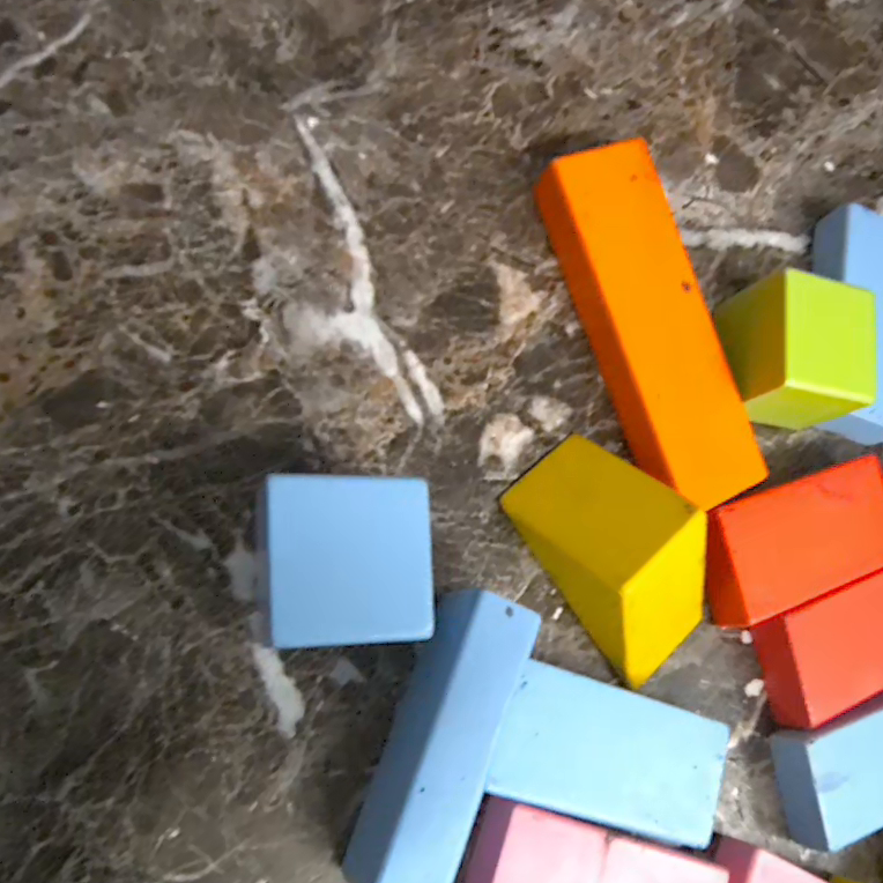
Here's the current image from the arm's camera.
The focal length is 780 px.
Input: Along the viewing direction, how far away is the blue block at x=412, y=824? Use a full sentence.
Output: The camera's distance to the blue block at x=412, y=824 comes out to 14.4cm.
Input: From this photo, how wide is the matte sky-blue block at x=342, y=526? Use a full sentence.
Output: The estimated width of the matte sky-blue block at x=342, y=526 is 3.0cm.
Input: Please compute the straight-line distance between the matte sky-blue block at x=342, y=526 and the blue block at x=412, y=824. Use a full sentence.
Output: The blue block at x=412, y=824 lies at a distance from the matte sky-blue block at x=342, y=526 of about 5.3cm.
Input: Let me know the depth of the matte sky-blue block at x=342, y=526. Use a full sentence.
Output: Along the camera's viewing axis, the matte sky-blue block at x=342, y=526 is 14.3cm out.
